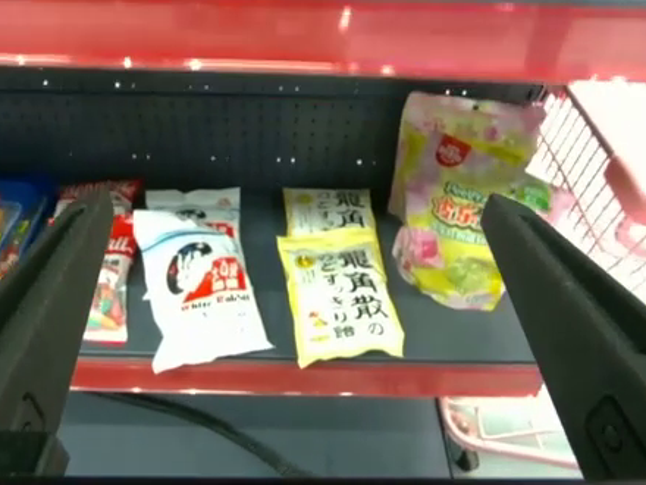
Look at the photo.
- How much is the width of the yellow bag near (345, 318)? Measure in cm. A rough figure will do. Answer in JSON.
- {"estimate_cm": 11}
